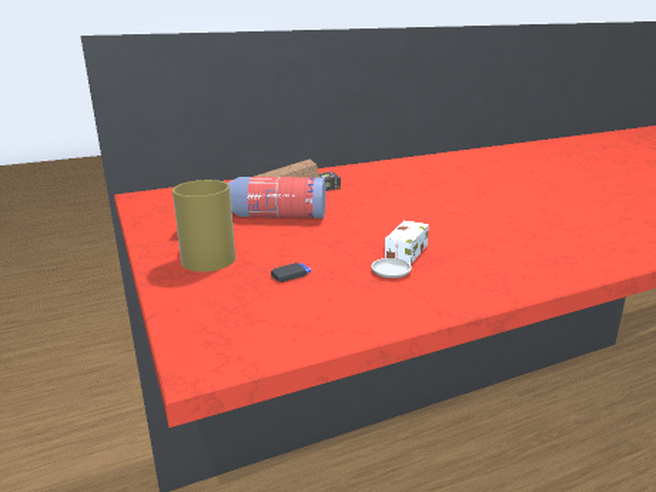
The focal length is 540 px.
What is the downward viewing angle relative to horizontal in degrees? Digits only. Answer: 23
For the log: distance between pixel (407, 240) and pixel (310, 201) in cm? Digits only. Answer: 20
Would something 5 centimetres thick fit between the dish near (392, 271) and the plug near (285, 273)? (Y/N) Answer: Y
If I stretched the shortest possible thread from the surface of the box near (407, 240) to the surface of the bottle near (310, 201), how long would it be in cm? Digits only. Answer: 14
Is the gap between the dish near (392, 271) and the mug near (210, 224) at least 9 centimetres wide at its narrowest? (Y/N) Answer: Y
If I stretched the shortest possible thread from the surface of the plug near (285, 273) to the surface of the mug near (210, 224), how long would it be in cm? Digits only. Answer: 7
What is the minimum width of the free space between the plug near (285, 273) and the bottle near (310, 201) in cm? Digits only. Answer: 17
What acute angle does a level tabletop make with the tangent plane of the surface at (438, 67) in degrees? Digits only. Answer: 90
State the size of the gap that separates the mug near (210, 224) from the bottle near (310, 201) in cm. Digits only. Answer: 9
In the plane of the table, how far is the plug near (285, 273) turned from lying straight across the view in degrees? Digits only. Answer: 32
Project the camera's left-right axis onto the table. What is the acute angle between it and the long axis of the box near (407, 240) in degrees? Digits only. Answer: 63
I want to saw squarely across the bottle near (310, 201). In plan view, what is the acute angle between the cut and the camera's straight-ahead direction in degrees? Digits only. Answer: 5
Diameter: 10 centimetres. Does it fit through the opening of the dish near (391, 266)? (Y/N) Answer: N
